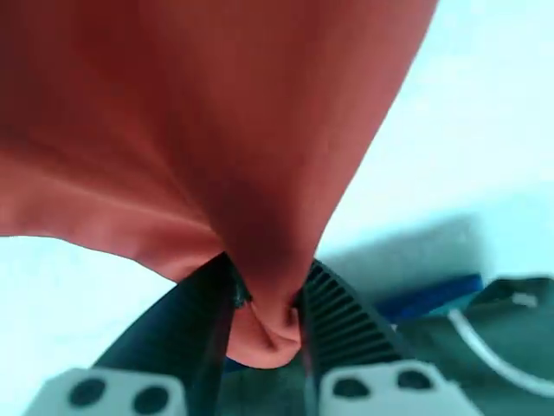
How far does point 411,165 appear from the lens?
0.538 ft

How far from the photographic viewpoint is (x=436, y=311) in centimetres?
17.9

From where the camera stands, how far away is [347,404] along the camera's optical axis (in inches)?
2.79

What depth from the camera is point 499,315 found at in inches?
6.07

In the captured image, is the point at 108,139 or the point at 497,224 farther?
the point at 497,224

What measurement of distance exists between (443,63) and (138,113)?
11.4cm

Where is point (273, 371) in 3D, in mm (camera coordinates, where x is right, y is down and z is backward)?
(-5, 67, -162)

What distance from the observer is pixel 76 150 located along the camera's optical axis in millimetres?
142

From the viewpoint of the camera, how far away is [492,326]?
151 mm

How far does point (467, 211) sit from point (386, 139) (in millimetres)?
52

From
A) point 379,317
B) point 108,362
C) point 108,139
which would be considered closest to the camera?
point 108,362

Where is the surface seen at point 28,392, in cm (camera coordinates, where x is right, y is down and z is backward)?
(-14.2, 10.1, -21.4)

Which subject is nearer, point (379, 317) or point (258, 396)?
point (379, 317)

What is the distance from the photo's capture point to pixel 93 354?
203 mm

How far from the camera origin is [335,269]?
185 millimetres

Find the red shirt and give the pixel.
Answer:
[199, 129]

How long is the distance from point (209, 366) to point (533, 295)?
136mm

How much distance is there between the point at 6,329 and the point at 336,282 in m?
0.18
